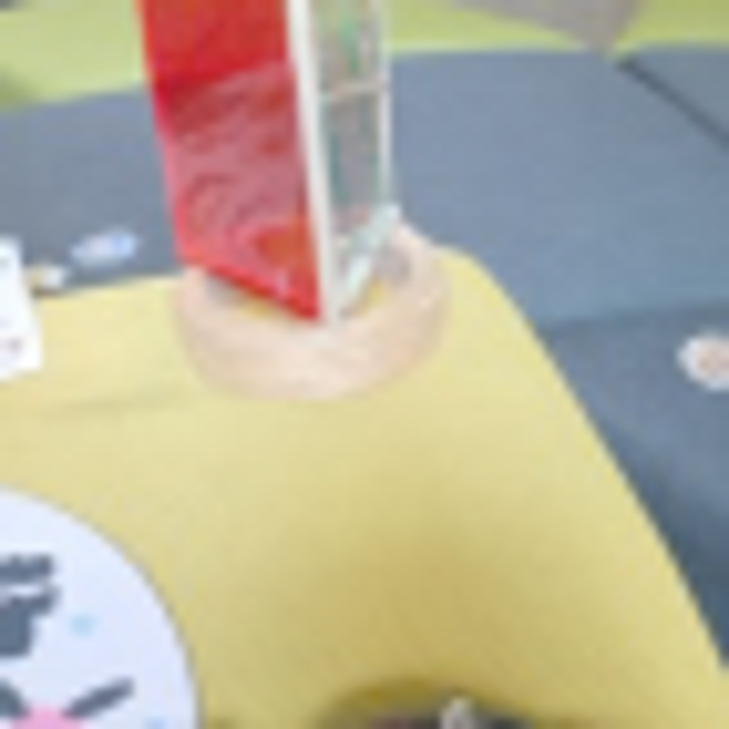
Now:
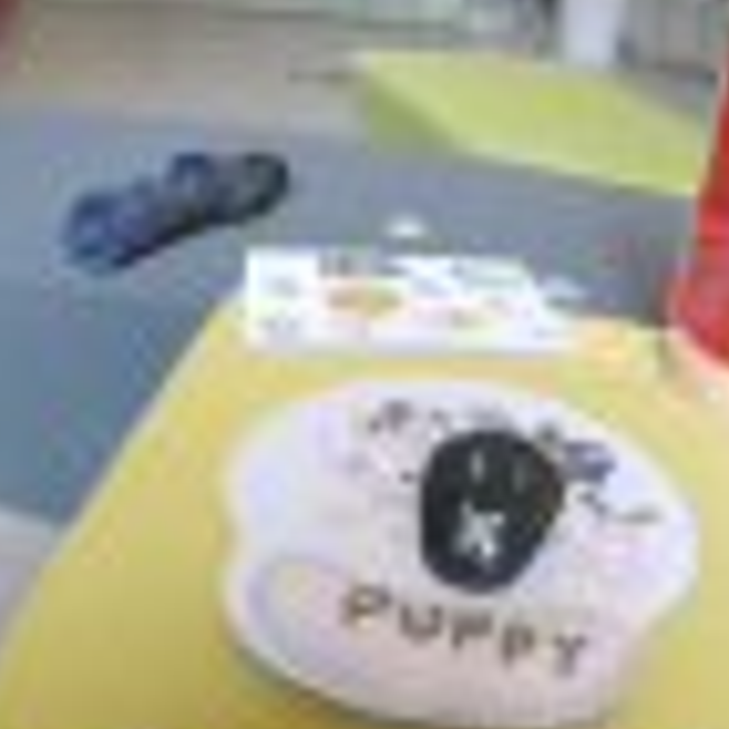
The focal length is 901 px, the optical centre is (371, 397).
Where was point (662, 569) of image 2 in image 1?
out of view
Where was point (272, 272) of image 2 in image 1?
out of view
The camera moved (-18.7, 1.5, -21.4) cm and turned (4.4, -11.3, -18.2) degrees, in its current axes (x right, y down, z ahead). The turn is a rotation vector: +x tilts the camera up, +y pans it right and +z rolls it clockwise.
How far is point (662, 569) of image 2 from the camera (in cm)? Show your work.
In image 1: out of view, so can't triangulate
Depth by eye ~ 39.6 cm
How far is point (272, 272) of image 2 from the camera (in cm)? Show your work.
In image 1: out of view, so can't triangulate
Depth by eye ~ 63.3 cm
